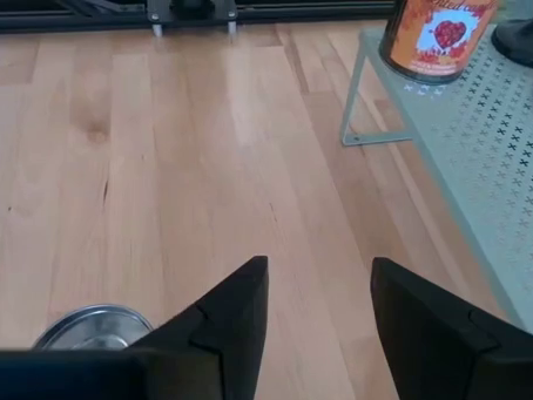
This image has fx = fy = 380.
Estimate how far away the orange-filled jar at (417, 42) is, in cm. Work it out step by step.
Physical span ~ 7.5 cm
Edge pixels: (380, 42), (477, 42)
Span in the image = 477 - 380 = 97 px
Distance from the camera = focal length * physical span / span in the image = 380 * 7.5 / 97 = 29.4 cm
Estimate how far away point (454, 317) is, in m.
0.07
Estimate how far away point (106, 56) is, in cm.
50.9
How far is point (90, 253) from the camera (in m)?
0.35
